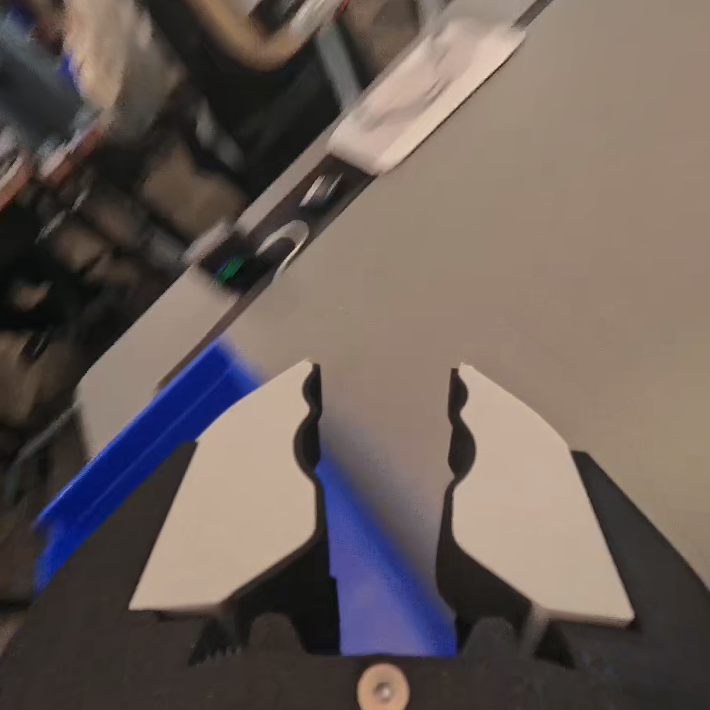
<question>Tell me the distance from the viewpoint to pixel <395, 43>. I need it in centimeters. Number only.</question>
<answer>242</answer>
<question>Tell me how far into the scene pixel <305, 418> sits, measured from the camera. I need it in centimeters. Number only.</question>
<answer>10</answer>
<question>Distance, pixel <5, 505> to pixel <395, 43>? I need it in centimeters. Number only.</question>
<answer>304</answer>
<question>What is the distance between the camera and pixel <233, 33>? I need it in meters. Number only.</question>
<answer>0.43</answer>
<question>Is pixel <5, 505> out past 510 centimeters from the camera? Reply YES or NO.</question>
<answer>NO</answer>
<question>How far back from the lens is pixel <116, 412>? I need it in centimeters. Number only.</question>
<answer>57</answer>
